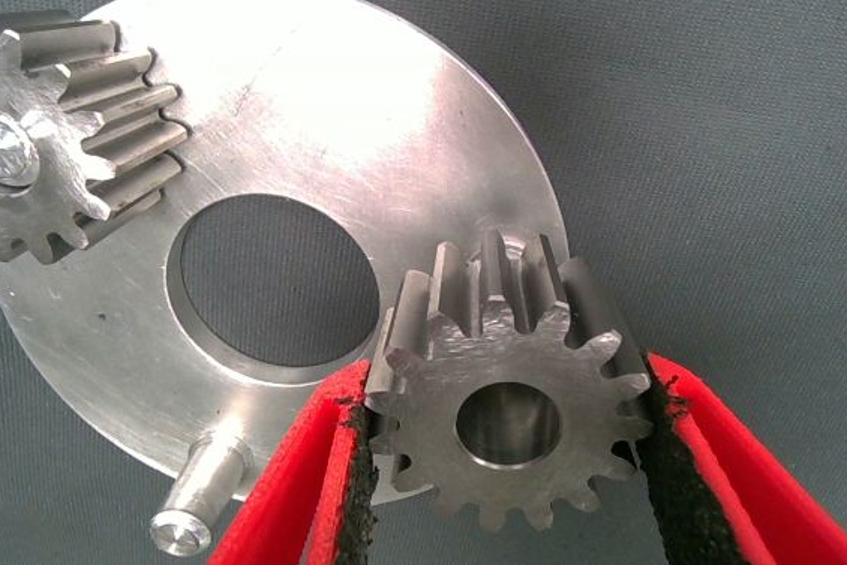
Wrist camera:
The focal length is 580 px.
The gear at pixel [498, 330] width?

39 mm

